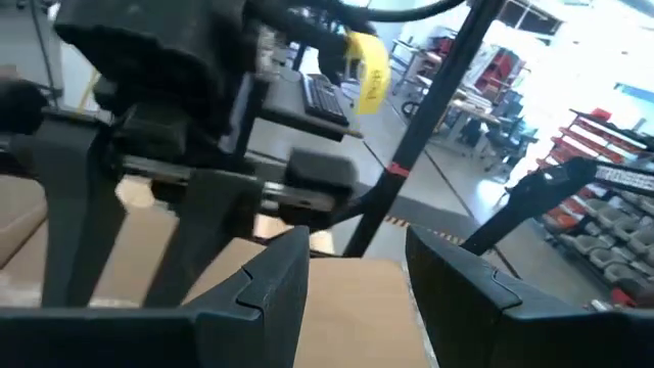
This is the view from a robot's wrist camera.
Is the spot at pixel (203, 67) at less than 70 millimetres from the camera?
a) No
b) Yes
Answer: a
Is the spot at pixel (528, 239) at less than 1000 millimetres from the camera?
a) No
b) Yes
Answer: a
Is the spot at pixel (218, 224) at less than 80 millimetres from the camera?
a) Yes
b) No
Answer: b
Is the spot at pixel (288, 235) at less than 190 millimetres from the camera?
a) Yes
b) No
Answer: a
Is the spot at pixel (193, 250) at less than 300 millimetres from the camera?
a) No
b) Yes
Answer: b
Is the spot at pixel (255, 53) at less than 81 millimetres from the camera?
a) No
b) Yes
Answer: a
